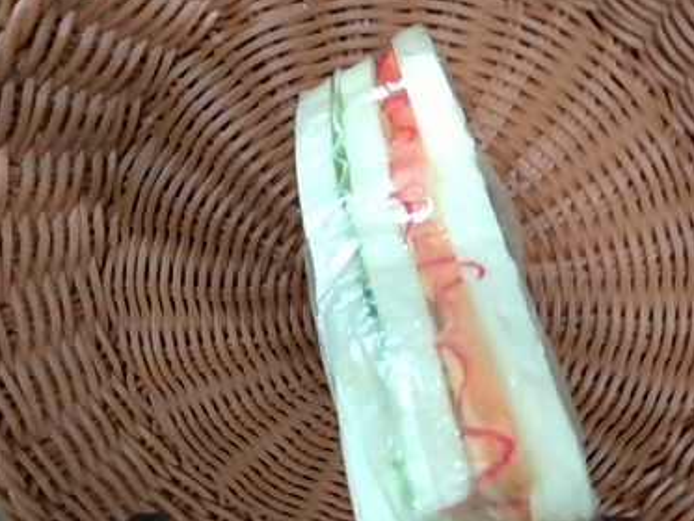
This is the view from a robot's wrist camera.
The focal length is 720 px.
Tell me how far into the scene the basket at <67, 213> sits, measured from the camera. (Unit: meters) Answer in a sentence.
The camera sees the basket at <67, 213> at a depth of 0.262 meters.

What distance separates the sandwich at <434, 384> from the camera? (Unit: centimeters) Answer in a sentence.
Seen from the camera, the sandwich at <434, 384> lies at a depth of 16.4 centimeters.

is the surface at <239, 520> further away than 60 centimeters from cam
no

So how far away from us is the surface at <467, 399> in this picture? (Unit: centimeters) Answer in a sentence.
Relative to the camera, the surface at <467, 399> sits at a depth of 16.1 centimeters.

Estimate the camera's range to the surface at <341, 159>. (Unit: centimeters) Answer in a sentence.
The z-distance from the camera to the surface at <341, 159> is 19.5 centimeters.

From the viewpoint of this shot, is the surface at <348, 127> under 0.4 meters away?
yes

